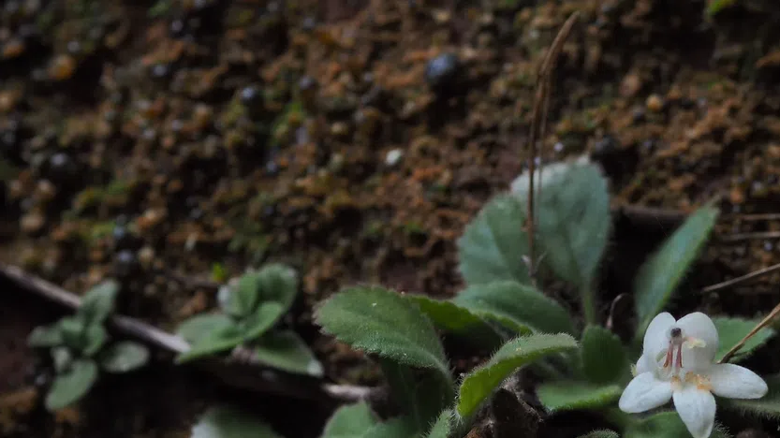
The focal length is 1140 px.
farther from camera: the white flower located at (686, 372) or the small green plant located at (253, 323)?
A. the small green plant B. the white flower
A
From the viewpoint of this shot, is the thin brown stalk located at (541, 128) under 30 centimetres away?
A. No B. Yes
B
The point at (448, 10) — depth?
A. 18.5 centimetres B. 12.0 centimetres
A
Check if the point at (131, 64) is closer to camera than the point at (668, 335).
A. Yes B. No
B
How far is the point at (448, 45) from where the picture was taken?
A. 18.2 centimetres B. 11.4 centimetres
A
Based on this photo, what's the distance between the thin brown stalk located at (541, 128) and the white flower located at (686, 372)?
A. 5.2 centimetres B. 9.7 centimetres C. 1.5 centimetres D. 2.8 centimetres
A
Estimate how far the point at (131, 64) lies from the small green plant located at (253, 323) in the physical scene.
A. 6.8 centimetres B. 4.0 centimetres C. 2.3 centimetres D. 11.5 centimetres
A
